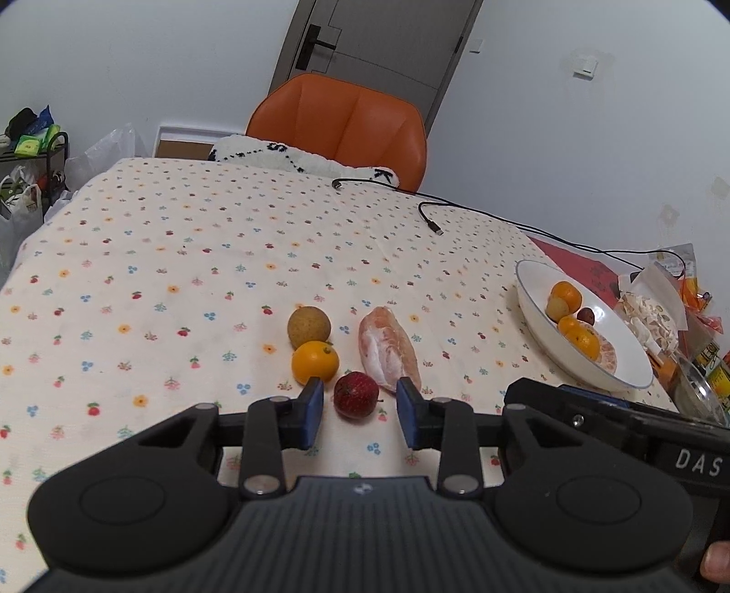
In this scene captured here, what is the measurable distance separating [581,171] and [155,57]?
1.793 m

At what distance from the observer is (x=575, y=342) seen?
0.904 feet

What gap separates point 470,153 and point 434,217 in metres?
1.139

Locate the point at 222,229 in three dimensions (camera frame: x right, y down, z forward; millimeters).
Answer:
(-124, -67, 279)

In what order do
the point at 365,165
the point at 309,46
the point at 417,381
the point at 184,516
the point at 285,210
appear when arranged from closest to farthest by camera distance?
the point at 184,516, the point at 417,381, the point at 285,210, the point at 365,165, the point at 309,46

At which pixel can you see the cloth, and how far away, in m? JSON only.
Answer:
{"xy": [136, 255], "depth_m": 0.211}

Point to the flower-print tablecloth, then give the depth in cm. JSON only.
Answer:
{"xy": [182, 255], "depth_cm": 23.0}

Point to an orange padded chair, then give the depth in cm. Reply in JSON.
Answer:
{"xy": [337, 123], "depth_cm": 83.3}

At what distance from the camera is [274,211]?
1.109ft

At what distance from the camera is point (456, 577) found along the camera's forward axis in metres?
0.036

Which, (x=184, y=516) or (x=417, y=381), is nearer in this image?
(x=184, y=516)

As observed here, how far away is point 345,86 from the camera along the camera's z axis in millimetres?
818

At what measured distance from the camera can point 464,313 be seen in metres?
0.301

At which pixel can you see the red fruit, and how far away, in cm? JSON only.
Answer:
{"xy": [356, 395], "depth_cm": 16.3}

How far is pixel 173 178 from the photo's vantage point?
33.5 cm

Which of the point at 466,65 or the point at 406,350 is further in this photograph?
the point at 466,65

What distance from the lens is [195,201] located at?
0.996 ft

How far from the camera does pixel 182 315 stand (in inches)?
7.36

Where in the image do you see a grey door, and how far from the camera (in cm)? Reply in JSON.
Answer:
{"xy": [378, 40], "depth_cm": 128.2}

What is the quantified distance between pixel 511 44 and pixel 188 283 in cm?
167.8

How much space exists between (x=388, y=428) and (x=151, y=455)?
135 millimetres

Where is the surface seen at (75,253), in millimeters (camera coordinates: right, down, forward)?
(-219, -39, 187)
